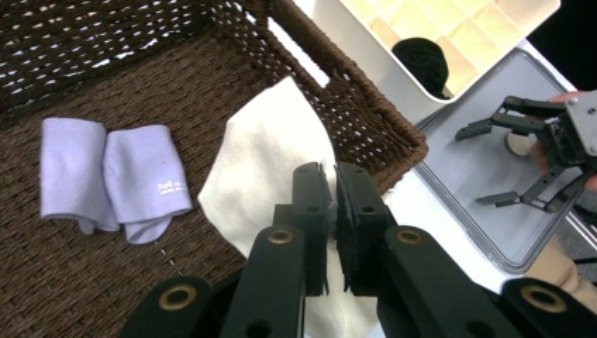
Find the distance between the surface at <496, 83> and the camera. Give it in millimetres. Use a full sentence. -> The range from the camera to the surface at <496, 83> is 425mm.
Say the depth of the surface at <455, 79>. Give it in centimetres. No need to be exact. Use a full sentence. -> The distance from the camera to the surface at <455, 79> is 36cm.
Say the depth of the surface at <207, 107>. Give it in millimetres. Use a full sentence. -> The surface at <207, 107> has a depth from the camera of 313mm.
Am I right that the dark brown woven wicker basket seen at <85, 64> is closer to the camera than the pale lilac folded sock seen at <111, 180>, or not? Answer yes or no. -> No
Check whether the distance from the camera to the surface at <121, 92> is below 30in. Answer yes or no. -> Yes
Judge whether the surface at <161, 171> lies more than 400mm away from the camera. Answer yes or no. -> No
